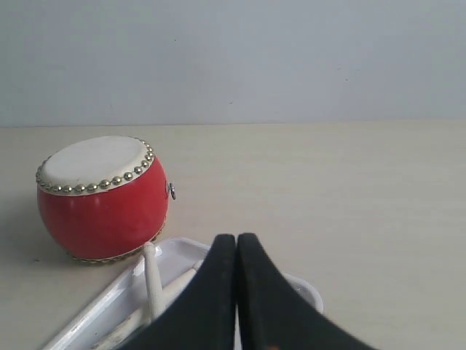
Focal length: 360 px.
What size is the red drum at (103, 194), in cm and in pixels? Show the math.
True span ≈ 14.4 cm
Edge pixels: (78, 142), (131, 252)
Span in pixels = √((131 - 78)² + (252 - 142)²) = 122 px
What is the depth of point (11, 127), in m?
0.807
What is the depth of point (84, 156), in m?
0.398
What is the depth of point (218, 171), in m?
0.562
